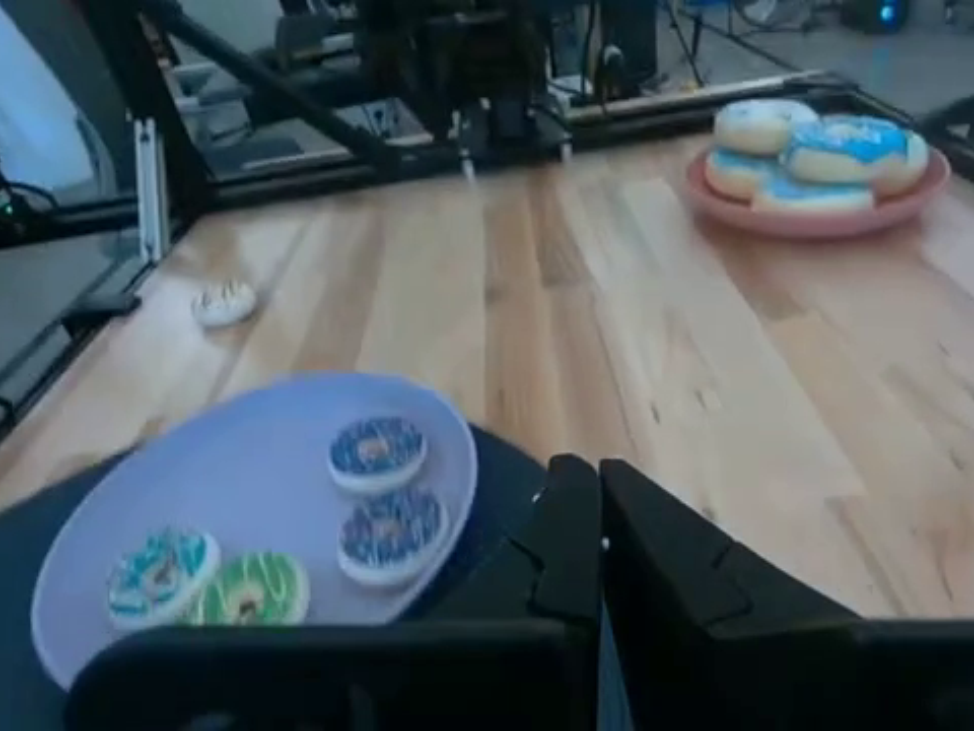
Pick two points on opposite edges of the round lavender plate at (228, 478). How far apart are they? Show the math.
True span: about 19.4 cm
Edges: (46, 560), (475, 472)
Span in pixels = sqrt((475 - 46)^2 + (560 - 472)^2) = 438 px
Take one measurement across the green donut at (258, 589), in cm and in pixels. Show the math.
True span: about 4.4 cm
Edges: (203, 588), (307, 588)
Span in pixels = 307 - 203 = 104 px
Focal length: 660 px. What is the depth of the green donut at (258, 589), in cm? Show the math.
Depth = focal length * true span / span in pixels = 660 * 4.4 / 104 = 27.9 cm
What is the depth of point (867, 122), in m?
0.481
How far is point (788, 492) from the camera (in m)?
0.301
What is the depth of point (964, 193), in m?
0.512
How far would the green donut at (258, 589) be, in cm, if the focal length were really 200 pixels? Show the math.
Depth = focal length * true span / span in pixels = 200 * 4.4 / 104 = 8.5 cm
